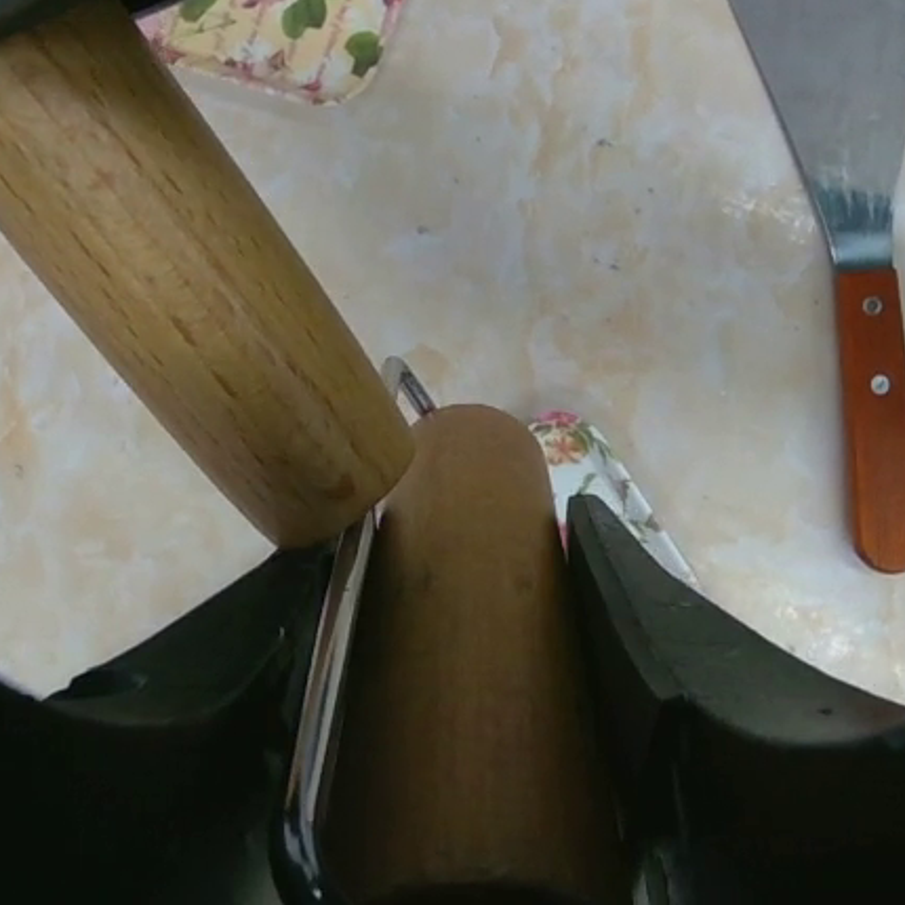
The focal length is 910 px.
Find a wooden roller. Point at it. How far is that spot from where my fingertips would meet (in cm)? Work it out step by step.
Where the fingertips would meet: at (467, 518), depth ≈ 14.9 cm
Wooden roller: at (59, 121), depth ≈ 8.5 cm
Forward = object depth - fingertip depth = 8.5 - 14.9 = -6.4 cm
Right of the fingertips ≈ -3.8 cm
Down from the fingertips ≈ -4.6 cm
Total distance = √(forward² + right² + down²) = √((-6.4)² + (-3.8)² + (-4.6)²) = 8.7 cm
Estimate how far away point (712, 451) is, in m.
0.368
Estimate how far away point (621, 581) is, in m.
0.102
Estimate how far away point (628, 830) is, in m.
0.088
